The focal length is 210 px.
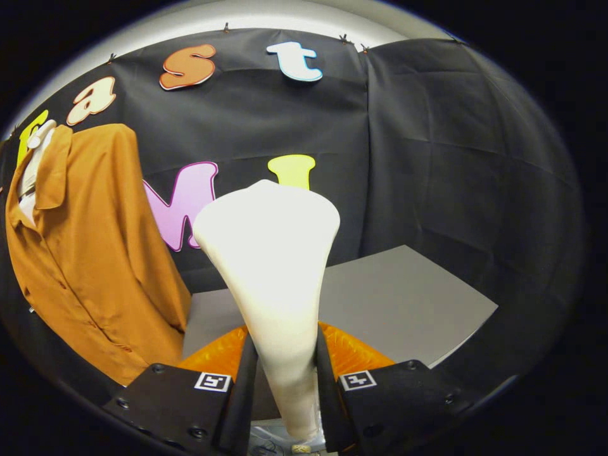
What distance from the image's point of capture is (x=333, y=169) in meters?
0.761

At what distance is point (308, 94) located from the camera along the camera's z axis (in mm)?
609

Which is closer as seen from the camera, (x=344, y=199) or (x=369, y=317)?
(x=369, y=317)

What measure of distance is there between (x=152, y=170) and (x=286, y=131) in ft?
1.525

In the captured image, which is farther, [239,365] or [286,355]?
[286,355]

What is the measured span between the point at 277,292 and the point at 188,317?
0.998 ft

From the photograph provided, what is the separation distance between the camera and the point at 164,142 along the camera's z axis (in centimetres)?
48.4

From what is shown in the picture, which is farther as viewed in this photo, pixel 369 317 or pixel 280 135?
pixel 280 135

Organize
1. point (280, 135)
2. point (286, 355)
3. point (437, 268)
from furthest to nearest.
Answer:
point (280, 135)
point (437, 268)
point (286, 355)

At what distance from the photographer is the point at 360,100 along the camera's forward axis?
0.691 m

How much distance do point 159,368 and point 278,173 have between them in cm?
69.3

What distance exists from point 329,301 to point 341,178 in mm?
597

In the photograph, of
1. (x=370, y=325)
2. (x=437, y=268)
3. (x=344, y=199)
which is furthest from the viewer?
(x=344, y=199)

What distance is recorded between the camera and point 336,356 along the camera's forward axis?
90 mm

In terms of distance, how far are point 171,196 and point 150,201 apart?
0.075m

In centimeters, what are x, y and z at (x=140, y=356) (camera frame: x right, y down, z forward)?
(-27.9, 25.7, 20.1)

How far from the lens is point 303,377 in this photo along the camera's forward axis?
10.0cm

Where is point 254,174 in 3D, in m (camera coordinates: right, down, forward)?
(-0.160, -0.205, 0.654)

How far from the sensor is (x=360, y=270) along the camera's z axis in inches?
16.32

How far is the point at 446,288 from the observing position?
315 mm

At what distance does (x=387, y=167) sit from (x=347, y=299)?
67.4cm

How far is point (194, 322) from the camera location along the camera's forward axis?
0.932 feet

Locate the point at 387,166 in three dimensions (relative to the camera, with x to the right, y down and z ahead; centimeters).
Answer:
(34.9, -29.2, 77.3)
